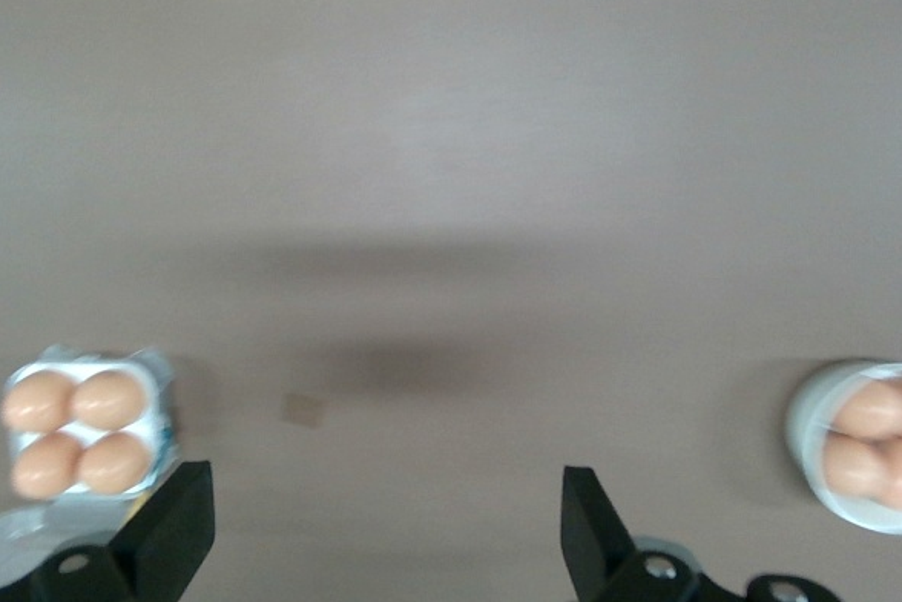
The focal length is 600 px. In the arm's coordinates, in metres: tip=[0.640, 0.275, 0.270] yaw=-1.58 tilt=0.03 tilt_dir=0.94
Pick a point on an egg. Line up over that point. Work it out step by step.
Egg: pixel (37, 401)
Spot straight below the gripper: (422, 306)
Offset right in the picture ≈ -0.253 m
Offset up in the picture ≈ -0.050 m
Picture right, in the arm's axes = (cos(yaw), sin(yaw)) = (cos(-1.58), sin(-1.58)) = (-0.009, -1.000)
Picture up, in the arm's axes = (-sin(yaw), cos(yaw)) = (1.000, -0.009)
Move = offset right · picture right + offset up · picture up = -0.253 · (-0.009, -1.000) + (-0.050) · (1.000, -0.009) = (-0.048, 0.253) m
Goal = tip + move = (0.640, 0.275) + (-0.048, 0.253) = (0.592, 0.528) m
Distance to move = √((-0.048)² + 0.253²) = 0.258 m
Already lined up (within 0.02 m)? 0.258 ≥ 0.02, so no
